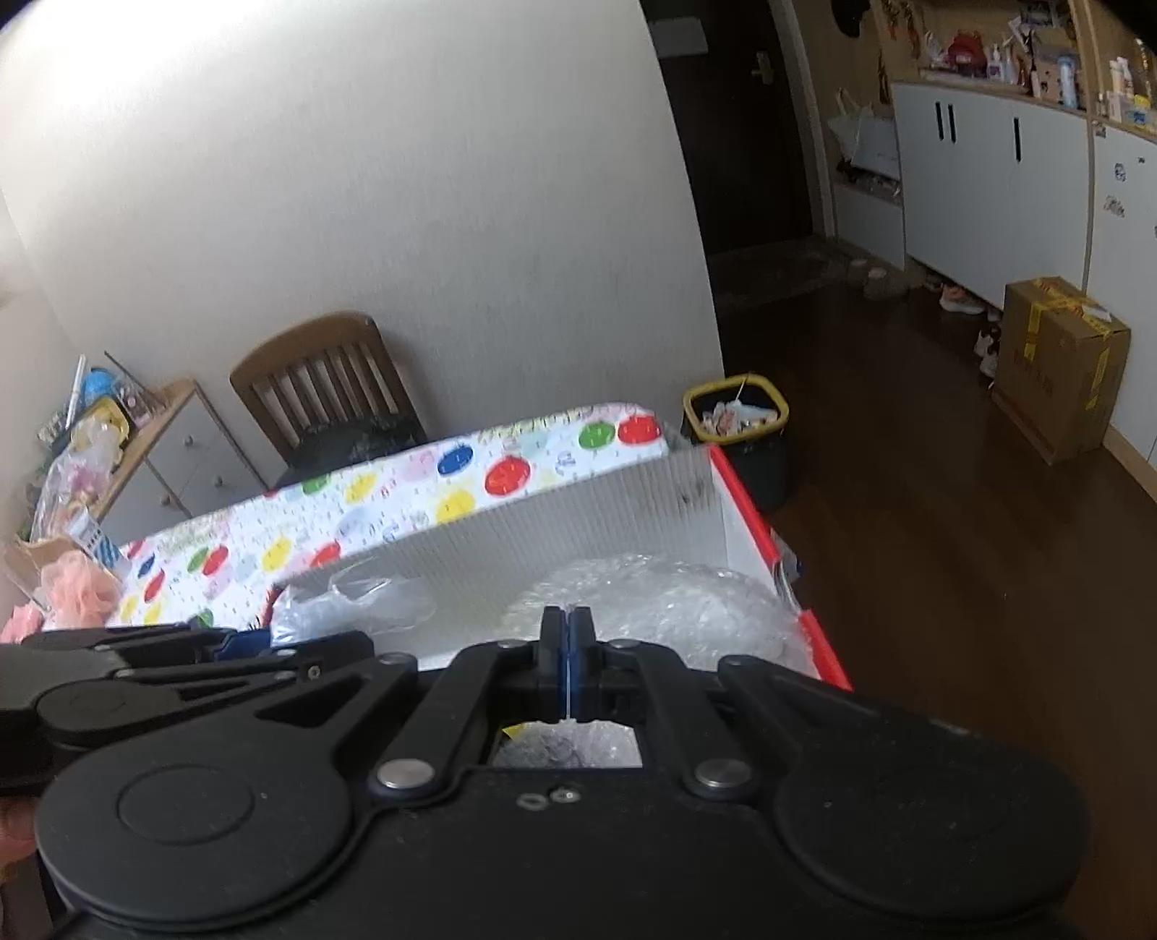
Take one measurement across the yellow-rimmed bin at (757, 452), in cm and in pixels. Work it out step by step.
True span ≈ 29.4 cm
Edge pixels: (702, 385), (787, 468)
Apparent span = √((787 - 702)² + (468 - 385)²) = 119 px
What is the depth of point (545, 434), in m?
0.523
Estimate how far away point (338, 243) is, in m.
1.015
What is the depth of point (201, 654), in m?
0.175
